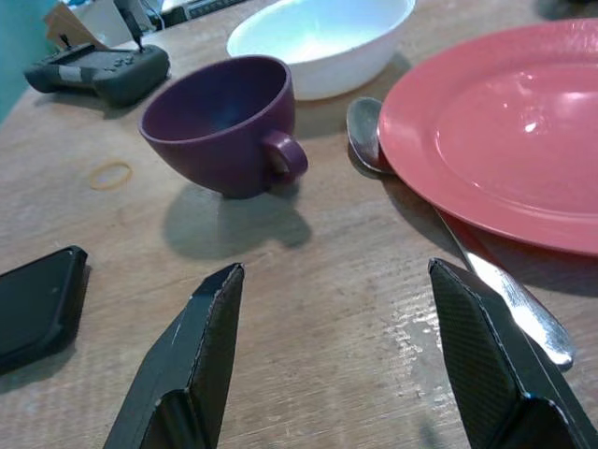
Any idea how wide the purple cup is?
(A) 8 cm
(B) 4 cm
(A)
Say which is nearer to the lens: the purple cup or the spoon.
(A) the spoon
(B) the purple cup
(A)
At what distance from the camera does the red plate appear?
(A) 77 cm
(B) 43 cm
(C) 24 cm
(C)
